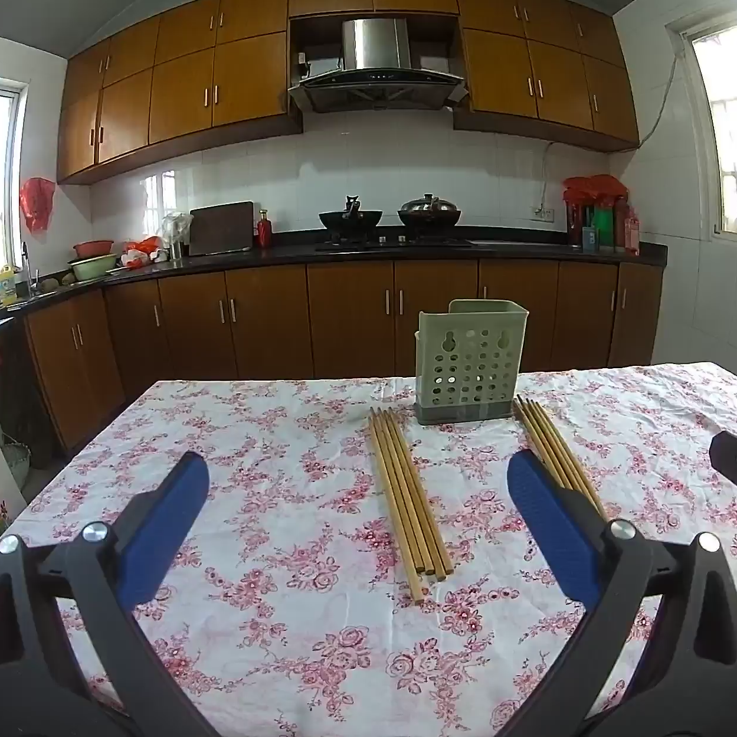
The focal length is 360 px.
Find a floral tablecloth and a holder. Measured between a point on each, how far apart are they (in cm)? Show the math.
Floral tablecloth: pixel (267, 613), depth ≈ 19.4 cm
Holder: pixel (471, 362), depth ≈ 40.4 cm
Difference in the image plane ≈ 25.4 cm
Depth difference = 40.4 - 19.4 = 21.0 cm
Total distance = sqrt(difference in the image plane^2 + depth difference^2) = sqrt(25.4^2 + 21.0^2) = 33.0 cm
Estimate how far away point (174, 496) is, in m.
0.09
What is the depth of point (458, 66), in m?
1.40
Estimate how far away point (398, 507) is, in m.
0.29
